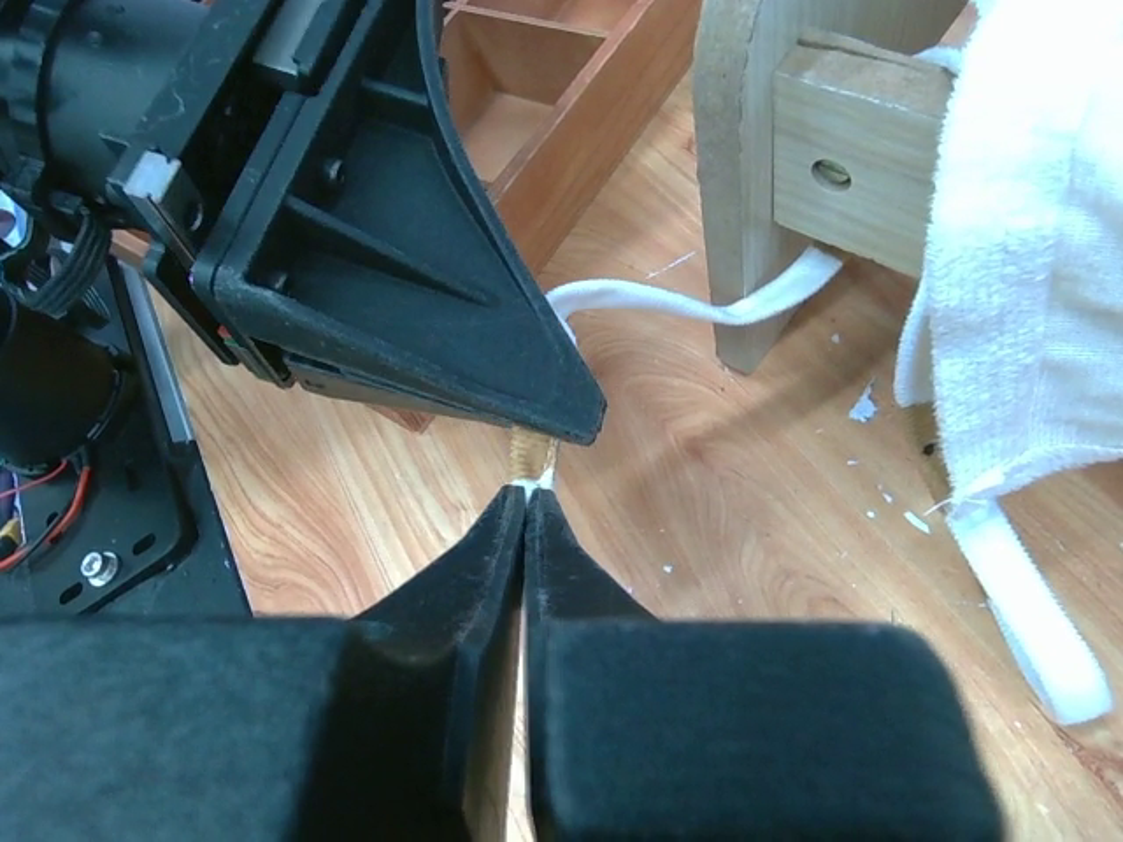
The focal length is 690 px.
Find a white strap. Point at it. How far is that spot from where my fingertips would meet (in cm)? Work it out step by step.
Where the fingertips would meet: at (526, 506), depth ≈ 14.9 cm
White strap: at (1062, 670), depth ≈ 15.4 cm
Ahead = object depth - fingertip depth = 15.4 - 14.9 = 0.5 cm
Right of the fingertips ≈ 12.2 cm
Down from the fingertips ≈ 3.8 cm
Straight-line distance = √(ahead² + right² + down²) = √(0.5² + 12.2² + 3.8²) = 12.8 cm
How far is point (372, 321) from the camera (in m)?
0.150
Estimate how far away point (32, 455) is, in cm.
28.7
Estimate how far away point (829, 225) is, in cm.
17.3
